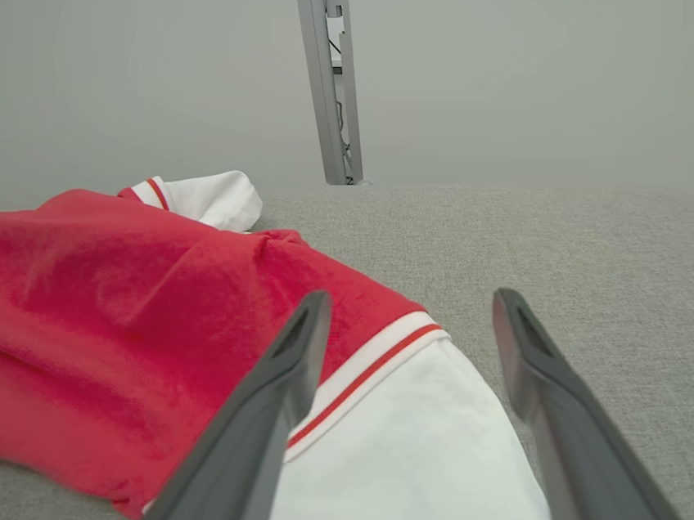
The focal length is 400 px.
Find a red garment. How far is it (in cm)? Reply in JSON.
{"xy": [87, 312], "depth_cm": 19.2}
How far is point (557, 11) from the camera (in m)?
0.567
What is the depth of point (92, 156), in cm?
67.4
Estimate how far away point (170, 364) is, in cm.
18.2
